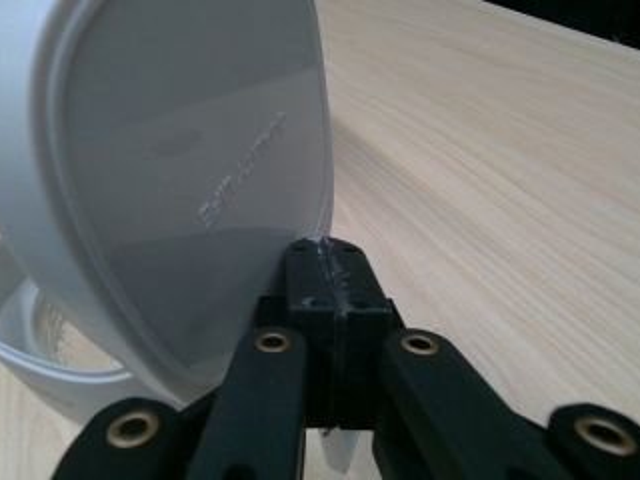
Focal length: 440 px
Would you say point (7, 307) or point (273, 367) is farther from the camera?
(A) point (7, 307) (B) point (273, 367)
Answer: A
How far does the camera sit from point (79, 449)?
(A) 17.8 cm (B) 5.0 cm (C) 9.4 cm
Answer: B
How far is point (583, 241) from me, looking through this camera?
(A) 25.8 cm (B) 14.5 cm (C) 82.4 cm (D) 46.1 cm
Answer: A
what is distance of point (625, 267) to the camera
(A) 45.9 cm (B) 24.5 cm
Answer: B
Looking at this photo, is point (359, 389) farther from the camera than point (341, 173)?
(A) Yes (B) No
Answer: B
